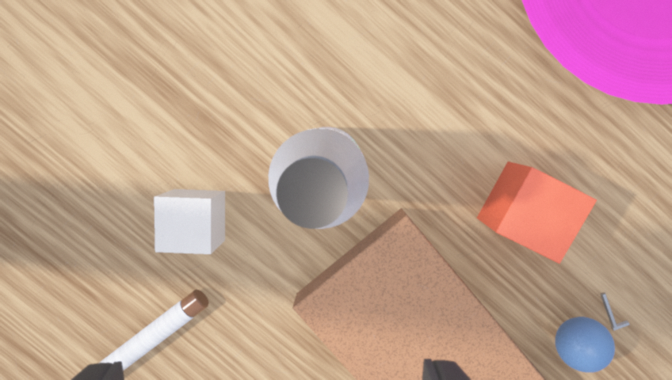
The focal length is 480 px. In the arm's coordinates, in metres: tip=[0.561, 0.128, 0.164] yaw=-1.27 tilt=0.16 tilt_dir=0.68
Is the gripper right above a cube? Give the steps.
Cube: pixel (189, 221)
Where the gripper would land: (322, 202)
Gap right in the image ≈ -0.090 m
Gap up in the image ≈ -0.008 m
Image right, in the arm's axes = (cos(yaw), sin(yaw)) = (cos(-1.27), sin(-1.27)) = (0.296, -0.955)
Image up, in the arm's axes = (-sin(yaw), cos(yaw)) = (0.955, 0.296)
Move = gap right × image right + gap up × image up = -0.090 × (0.296, -0.955) + (-0.008) × (0.955, 0.296) = (-0.034, 0.084) m
Goal = tip + move = (0.561, 0.128) + (-0.034, 0.084) = (0.527, 0.212) m
Length of the move = √((-0.034)² + 0.084²) = 0.091 m
Lined up (within 0.02 m)? 0.091 ≥ 0.02, so no
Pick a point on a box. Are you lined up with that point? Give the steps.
Box: pixel (406, 312)
Where the gripper would land: (322, 202)
Gap right in the image ≈ 0.062 m
Gap up in the image ≈ -0.075 m
Image right, in the arm's axes = (cos(yaw), sin(yaw)) = (cos(-1.27), sin(-1.27)) = (0.296, -0.955)
Image up, in the arm's axes = (-sin(yaw), cos(yaw)) = (0.955, 0.296)
Move = gap right × image right + gap up × image up = 0.062 × (0.296, -0.955) + (-0.075) × (0.955, 0.296) = (-0.053, -0.081) m
Goal = tip + move = (0.561, 0.128) + (-0.053, -0.081) = (0.508, 0.047) m
Length of the move = √((-0.053)² + (-0.081)²) = 0.097 m
Lined up (within 0.02 m)? 0.097 ≥ 0.02, so no
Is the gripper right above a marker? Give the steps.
Marker: pixel (159, 329)
Where the gripper would land: (322, 202)
Gap right in the image ≈ -0.124 m
Gap up in the image ≈ -0.099 m
Image right, in the arm's axes = (cos(yaw), sin(yaw)) = (cos(-1.27), sin(-1.27)) = (0.296, -0.955)
Image up, in the arm's axes = (-sin(yaw), cos(yaw)) = (0.955, 0.296)
Move = gap right × image right + gap up × image up = -0.124 × (0.296, -0.955) + (-0.099) × (0.955, 0.296) = (-0.131, 0.089) m
Goal = tip + move = (0.561, 0.128) + (-0.131, 0.089) = (0.430, 0.217) m
Length of the move = √((-0.131)² + 0.089²) = 0.158 m
Lined up (within 0.02 m)? 0.158 ≥ 0.02, so no
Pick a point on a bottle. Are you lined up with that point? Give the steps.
Bottle: pixel (318, 178)
Where the gripper would land: (322, 202)
Gap right in the image ≈ 0.006 m
Gap up in the image ≈ 0.038 m
Image right, in the arm's axes = (cos(yaw), sin(yaw)) = (cos(-1.27), sin(-1.27)) = (0.296, -0.955)
Image up, in the arm's axes = (-sin(yaw), cos(yaw)) = (0.955, 0.296)
Move = gap right × image right + gap up × image up = 0.006 × (0.296, -0.955) + 0.038 × (0.955, 0.296) = (0.038, 0.006) m
Goal = tip + move = (0.561, 0.128) + (0.038, 0.006) = (0.599, 0.134) m
Length of the move = √(0.038² + 0.006²) = 0.038 m
Lined up (within 0.02 m)? 0.038 ≥ 0.02, so no
